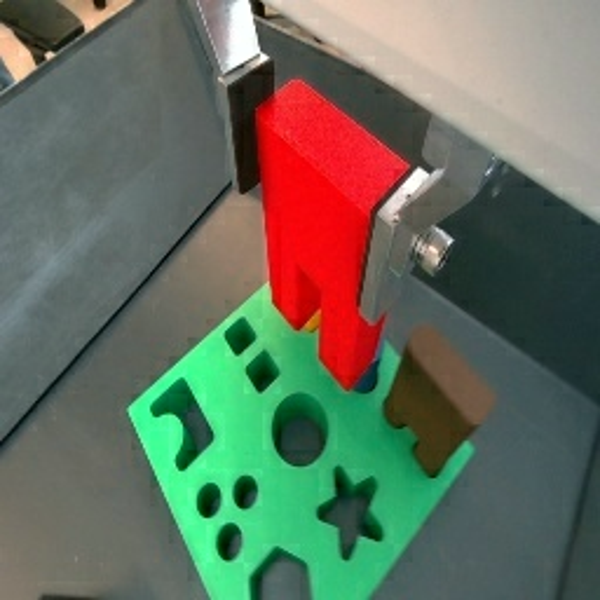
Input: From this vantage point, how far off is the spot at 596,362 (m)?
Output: 0.365
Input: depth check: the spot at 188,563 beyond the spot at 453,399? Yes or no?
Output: Yes
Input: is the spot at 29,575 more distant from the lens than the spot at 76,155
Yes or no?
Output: No
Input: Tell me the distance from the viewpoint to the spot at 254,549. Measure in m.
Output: 0.297
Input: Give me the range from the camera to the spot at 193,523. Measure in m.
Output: 0.307
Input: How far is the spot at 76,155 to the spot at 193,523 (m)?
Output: 0.346
